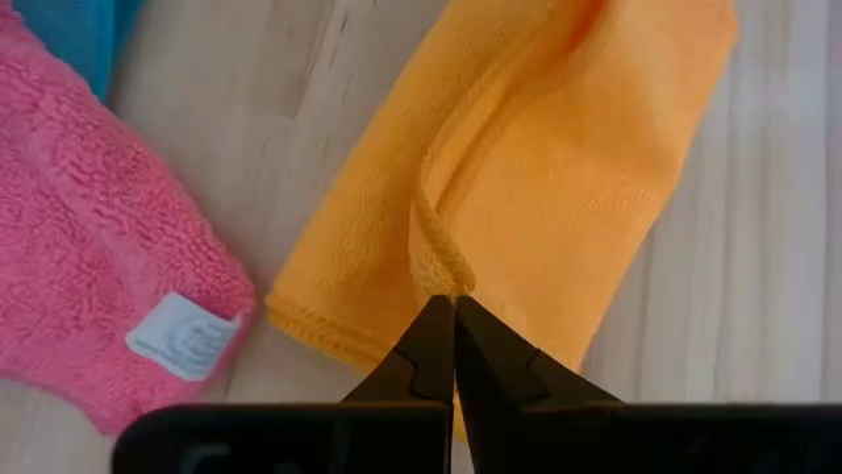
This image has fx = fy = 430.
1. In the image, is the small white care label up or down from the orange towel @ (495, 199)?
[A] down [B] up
A
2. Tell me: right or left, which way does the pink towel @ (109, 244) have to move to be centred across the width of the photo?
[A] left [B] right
B
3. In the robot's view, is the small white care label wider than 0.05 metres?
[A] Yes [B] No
B
